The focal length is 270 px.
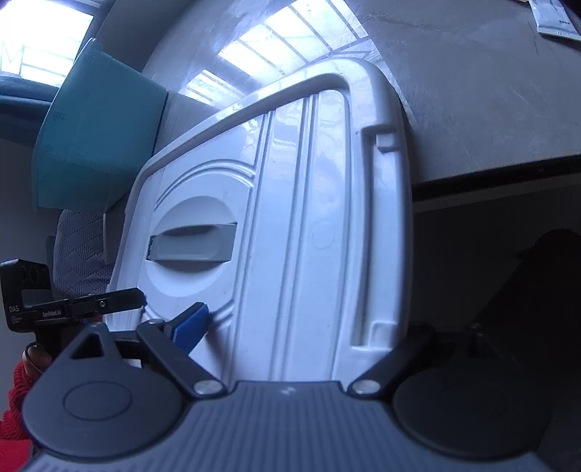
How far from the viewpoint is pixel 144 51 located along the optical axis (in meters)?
0.762

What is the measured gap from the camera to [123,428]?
0.126ft

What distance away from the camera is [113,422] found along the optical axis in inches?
1.54

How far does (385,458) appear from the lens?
0.118 ft

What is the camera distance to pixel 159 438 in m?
0.039

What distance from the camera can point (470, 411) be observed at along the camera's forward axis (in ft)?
0.137

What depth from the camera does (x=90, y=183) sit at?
1.000ft

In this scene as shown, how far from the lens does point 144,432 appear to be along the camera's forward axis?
1.55 inches
